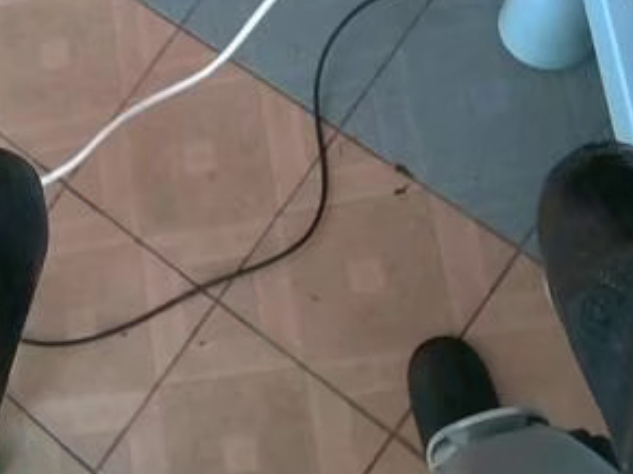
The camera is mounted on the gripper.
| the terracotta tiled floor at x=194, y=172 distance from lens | 84.6 centimeters. |
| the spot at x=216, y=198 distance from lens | 84.0 centimeters. |
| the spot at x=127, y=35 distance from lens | 87.1 centimeters. |
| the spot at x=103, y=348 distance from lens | 84.0 centimeters. |
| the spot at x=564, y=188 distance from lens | 9.7 centimeters. |
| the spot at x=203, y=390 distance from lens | 82.3 centimeters. |
